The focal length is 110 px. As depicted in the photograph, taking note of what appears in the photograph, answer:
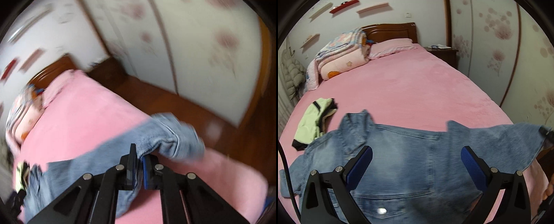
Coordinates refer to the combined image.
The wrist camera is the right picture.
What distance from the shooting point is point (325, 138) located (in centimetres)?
29.2

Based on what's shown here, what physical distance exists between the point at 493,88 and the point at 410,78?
994 millimetres

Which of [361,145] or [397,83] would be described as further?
[397,83]

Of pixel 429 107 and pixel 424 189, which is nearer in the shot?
pixel 424 189

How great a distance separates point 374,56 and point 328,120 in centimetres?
103.0

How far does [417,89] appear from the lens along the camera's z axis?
462mm

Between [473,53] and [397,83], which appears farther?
[473,53]

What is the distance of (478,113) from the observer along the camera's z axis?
12.58 inches

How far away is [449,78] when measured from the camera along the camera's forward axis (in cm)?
50.8

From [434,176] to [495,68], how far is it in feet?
3.921

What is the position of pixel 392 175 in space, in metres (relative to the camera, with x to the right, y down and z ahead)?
(-0.053, 0.138, 0.218)

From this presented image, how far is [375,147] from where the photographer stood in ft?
0.907

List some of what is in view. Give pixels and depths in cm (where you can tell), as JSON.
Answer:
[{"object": "nightstand", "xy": [444, 53], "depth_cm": 127.5}, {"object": "pink bed", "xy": [416, 83], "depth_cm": 51.0}, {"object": "denim jacket", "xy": [409, 163], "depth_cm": 23.6}, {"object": "headboard", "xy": [392, 31], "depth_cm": 116.2}, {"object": "folded garment", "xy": [312, 122]}]

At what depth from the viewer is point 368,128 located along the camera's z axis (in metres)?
0.318

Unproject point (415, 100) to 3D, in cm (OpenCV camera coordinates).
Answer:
(0.0, -6.6, 41.1)

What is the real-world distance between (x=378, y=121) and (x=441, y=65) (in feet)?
1.860

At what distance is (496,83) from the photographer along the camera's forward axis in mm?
856

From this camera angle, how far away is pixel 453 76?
52.4 cm
